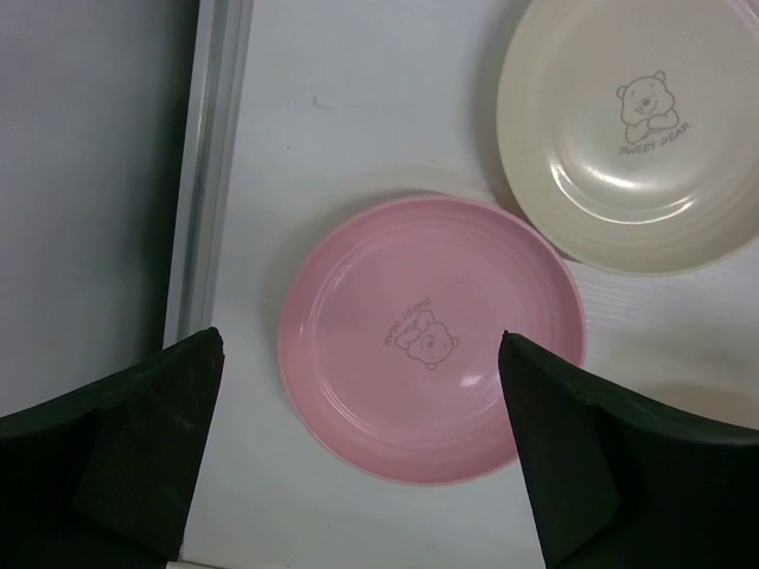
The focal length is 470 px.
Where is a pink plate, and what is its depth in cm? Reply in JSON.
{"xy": [401, 305], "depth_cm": 31.3}
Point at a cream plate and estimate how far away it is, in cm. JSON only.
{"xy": [629, 97], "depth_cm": 28.2}
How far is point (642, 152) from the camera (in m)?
0.29
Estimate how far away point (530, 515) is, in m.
0.35
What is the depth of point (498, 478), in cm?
34.6
